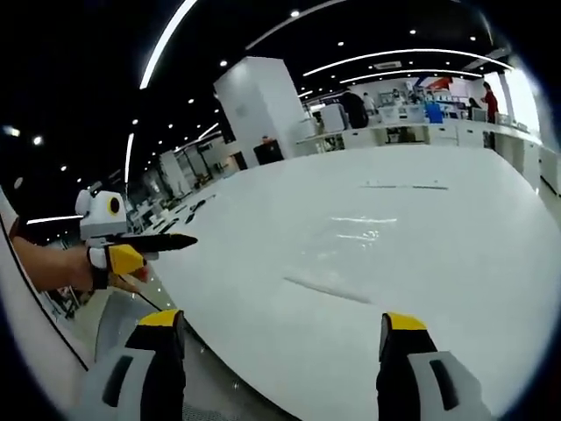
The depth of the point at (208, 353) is 9in.
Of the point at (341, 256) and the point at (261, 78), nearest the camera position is the point at (341, 256).
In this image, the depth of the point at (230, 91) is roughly 110in.
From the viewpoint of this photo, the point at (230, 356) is 8in away.
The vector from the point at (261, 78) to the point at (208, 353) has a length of 136in.
